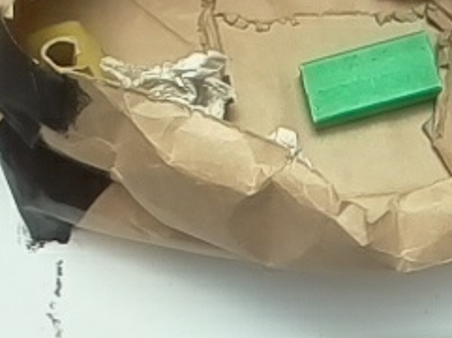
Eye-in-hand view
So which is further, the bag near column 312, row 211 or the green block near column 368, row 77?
I'd go with the green block.

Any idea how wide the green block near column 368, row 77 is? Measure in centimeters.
Just about 3.2 centimeters.

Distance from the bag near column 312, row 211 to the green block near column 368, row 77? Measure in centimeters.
It's about 13.3 centimeters.

